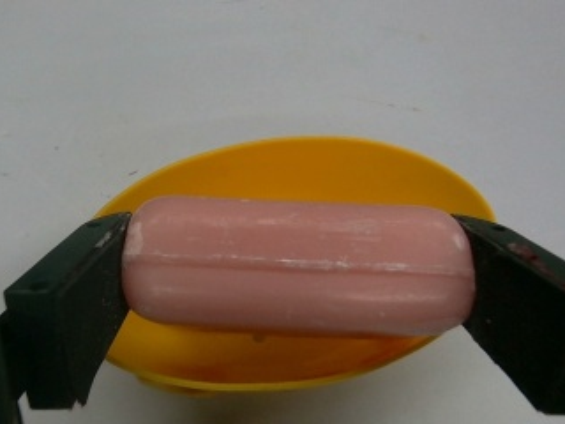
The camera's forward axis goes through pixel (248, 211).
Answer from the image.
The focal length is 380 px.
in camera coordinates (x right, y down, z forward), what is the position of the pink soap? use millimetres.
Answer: (2, 11, 75)
